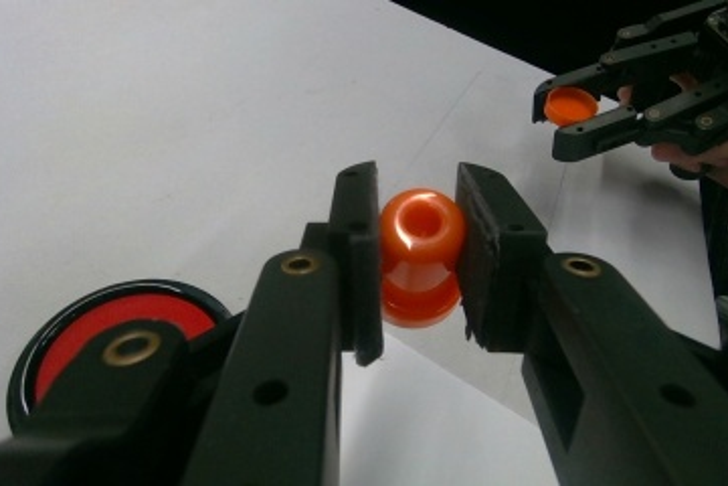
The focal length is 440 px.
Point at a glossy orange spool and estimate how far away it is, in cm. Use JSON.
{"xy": [423, 229], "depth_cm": 10.3}
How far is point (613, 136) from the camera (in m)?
0.224
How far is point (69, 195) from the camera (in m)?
0.193
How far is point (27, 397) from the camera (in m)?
0.131
